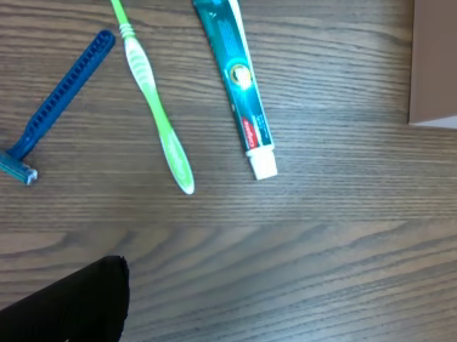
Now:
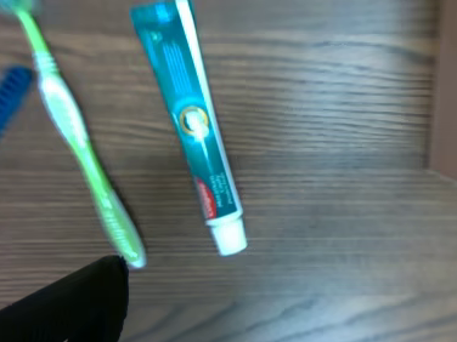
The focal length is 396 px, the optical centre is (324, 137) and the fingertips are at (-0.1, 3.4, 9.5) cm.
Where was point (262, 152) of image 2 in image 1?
[286, 106]
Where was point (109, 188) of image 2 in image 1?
[170, 127]
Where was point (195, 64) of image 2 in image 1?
[240, 35]
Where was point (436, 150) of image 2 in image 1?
[414, 107]
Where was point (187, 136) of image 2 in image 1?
[235, 85]
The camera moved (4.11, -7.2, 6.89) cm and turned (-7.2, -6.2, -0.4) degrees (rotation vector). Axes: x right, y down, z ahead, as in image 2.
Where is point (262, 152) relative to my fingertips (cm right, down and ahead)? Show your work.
Same point in image 1: (286, 106)
Lens distortion: small
With the camera's turn undone = (286, 106) rotated by (7.2, 6.2, 0.4) degrees = (329, 55)
Shift in y = 55 - 152 = -97 px
Pixels from centre = 55 - 137 = -82 px
Depth = (focal length · move down - pixels from centre · move ahead) / shift = (396 · (-7.2) - (-82) · 6.89) / (-97) = (-2851.2 - (-564.98)) / (-97) = -2286.22 / (-97) = 23.6 cm
Right of the camera = (x - centre x) · depth / focal length = (262 - 324) · 23.6 / 396 = -3.7 cm
Down from the camera = (y - centre y) · depth / focal length = (152 - 137) · 23.6 / 396 = 0.9 cm
From the fingertips = (right, down, depth) - fingertips = (-3.7, 0.9, 23.6) - (-0.1, 3.4, 9.5) = (-3.6, -2.5, 14.1) cm
If I closed now, would that point be between the fingertips? no
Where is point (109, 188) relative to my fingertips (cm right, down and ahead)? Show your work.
Same point in image 1: (170, 127)
Lens distortion: small
With the camera's turn undone = (170, 127) rotated by (7.2, 6.2, 0.4) degrees = (216, 77)
Shift in y = 77 - 188 = -111 px
Pixels from centre = 77 - 137 = -60 px
Depth = (focal length · move down - pixels from centre · move ahead) / shift = (396 · (-7.2) - (-60) · 6.89) / (-111) = (-2851.2 - (-413.4)) / (-111) = -2437.8 / (-111) = 22.0 cm
Right of the camera = (x - centre x) · depth / focal length = (109 - 324) · 22.0 / 396 = -11.9 cm
Down from the camera = (y - centre y) · depth / focal length = (188 - 137) · 22.0 / 396 = 2.8 cm
From the fingertips = (right, down, depth) - fingertips = (-11.9, 2.8, 22.0) - (-0.1, 3.4, 9.5) = (-11.8, -0.6, 12.5) cm
If I closed now, would that point be between the fingertips? no
